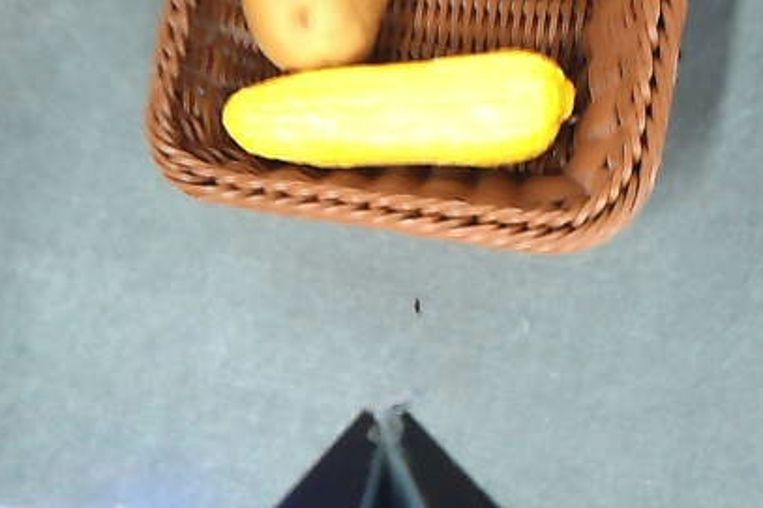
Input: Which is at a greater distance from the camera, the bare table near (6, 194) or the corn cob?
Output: bare table
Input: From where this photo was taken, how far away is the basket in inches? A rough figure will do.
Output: 12
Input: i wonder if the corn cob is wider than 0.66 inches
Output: yes
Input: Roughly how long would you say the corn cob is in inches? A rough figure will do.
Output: 5
